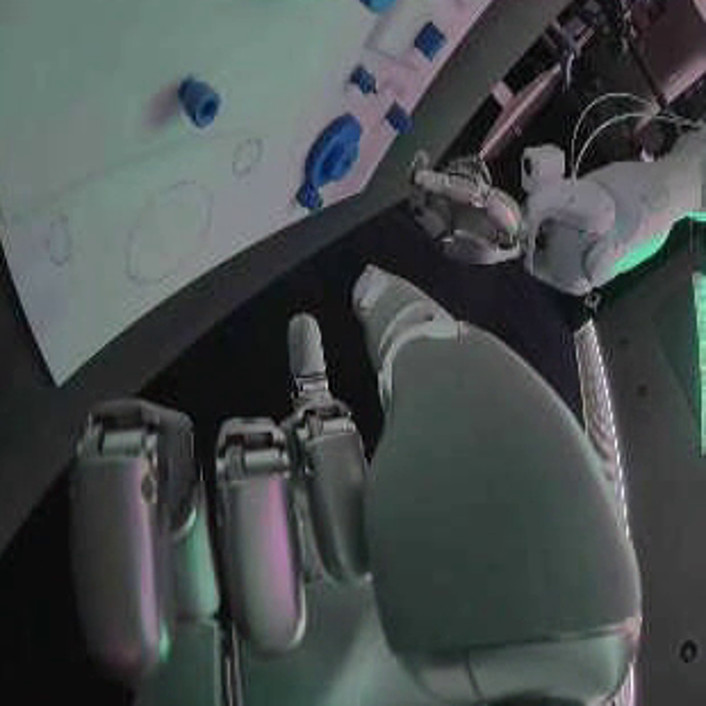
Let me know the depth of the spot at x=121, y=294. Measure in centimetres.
16.0 centimetres
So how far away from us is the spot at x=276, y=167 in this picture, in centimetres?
22.0 centimetres
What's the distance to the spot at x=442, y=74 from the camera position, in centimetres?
32.1 centimetres
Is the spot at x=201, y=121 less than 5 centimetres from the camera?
no
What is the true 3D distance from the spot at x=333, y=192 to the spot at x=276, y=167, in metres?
0.136 metres
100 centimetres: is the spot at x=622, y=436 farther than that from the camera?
yes
